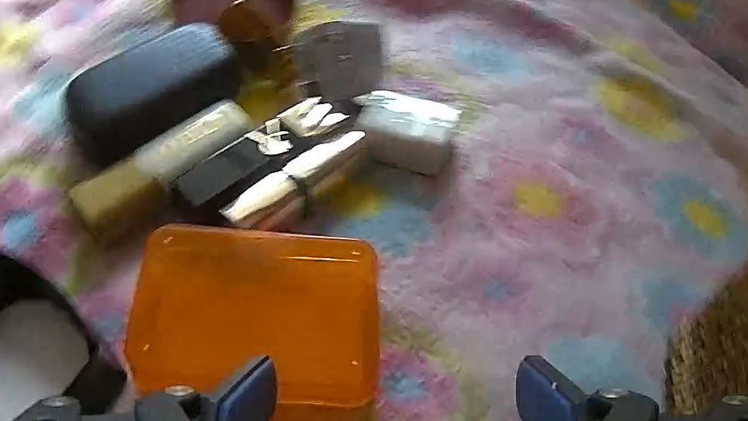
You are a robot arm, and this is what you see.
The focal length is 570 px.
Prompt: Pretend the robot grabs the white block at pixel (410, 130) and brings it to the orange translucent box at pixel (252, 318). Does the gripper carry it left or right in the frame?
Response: Left.

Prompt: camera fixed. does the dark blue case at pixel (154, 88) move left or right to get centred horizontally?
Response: Right.

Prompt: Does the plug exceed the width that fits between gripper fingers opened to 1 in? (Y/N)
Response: Y.

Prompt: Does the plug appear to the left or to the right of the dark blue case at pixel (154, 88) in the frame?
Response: Right.

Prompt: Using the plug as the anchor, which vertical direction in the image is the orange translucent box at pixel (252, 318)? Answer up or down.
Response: Down.

